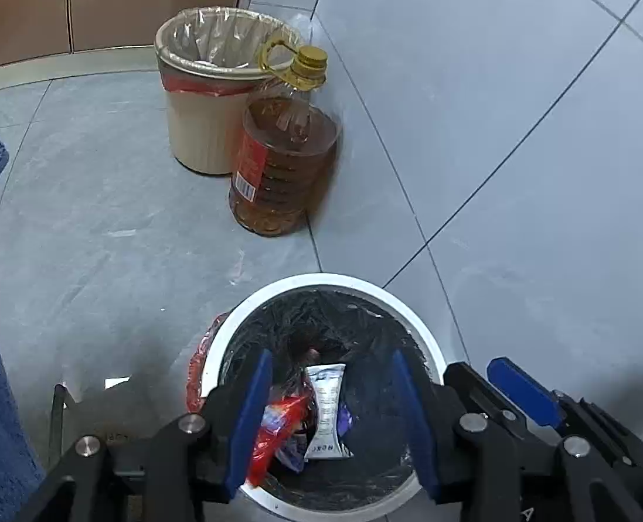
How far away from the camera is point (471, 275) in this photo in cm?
32.4

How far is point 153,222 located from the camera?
0.632 metres

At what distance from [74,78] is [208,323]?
0.824 metres

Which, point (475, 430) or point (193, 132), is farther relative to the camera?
point (193, 132)

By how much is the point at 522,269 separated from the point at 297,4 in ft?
2.259

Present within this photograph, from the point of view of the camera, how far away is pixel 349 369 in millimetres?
468

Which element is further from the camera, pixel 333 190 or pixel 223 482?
pixel 333 190

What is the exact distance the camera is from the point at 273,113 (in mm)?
521

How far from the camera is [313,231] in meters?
0.721

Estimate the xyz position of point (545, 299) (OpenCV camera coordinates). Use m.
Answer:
(0.177, 0.030, 0.243)

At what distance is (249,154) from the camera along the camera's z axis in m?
0.534

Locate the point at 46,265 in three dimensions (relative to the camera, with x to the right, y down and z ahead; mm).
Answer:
(-507, 8, 519)

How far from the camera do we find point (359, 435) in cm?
42.8

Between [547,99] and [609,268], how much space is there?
13.6 centimetres

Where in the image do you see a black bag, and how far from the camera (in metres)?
[377,437], 0.395 metres

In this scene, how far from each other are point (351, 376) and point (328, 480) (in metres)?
0.152

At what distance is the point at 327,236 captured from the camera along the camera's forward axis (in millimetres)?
656

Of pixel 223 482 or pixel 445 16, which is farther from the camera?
pixel 445 16
